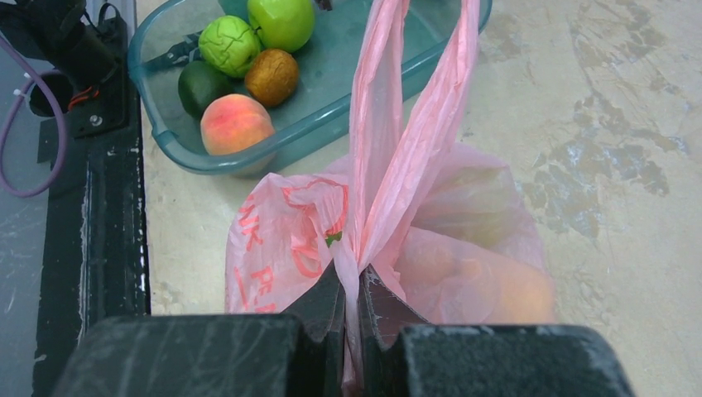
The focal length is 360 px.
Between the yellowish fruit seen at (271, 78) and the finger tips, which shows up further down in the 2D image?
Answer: In the 2D image, the finger tips appear further down.
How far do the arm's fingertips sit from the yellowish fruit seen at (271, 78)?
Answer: The yellowish fruit seen at (271, 78) is 12.4 in away.
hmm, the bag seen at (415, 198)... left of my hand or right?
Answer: Easy: right.
